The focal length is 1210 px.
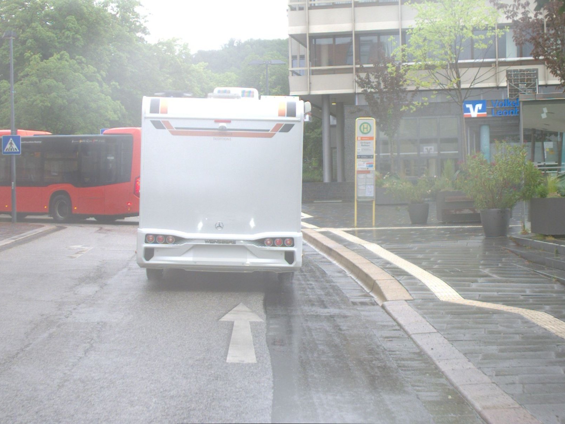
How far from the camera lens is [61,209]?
39.8 m

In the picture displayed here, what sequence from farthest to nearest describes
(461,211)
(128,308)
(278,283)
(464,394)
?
(461,211) > (278,283) > (128,308) > (464,394)

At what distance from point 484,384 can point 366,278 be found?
9685mm

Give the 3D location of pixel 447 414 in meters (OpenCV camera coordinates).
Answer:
(1.10, 1.34, 8.07)

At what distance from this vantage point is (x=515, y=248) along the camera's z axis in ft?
72.6

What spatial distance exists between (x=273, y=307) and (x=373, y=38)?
54.8 metres

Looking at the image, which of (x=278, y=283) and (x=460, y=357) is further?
(x=278, y=283)

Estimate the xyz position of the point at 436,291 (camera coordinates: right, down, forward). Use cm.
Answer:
(199, 102, 1570)

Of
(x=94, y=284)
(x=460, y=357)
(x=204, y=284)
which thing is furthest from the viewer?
(x=94, y=284)

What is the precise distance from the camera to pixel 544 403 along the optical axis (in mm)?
8126

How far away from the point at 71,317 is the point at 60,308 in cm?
98

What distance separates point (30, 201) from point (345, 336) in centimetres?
2995

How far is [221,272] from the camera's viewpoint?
16.1 metres

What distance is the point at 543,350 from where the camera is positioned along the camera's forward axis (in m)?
10.8

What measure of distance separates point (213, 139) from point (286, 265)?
1928 millimetres

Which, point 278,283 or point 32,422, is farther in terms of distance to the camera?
point 278,283

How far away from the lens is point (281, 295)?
16097mm

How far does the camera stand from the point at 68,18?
65.5 m

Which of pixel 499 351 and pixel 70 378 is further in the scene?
pixel 499 351

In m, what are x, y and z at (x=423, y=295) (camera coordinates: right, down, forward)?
(1.80, 1.06, 15.42)

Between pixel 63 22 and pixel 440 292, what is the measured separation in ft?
162

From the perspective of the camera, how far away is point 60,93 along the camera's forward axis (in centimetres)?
4663

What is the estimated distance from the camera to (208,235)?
52.8 feet
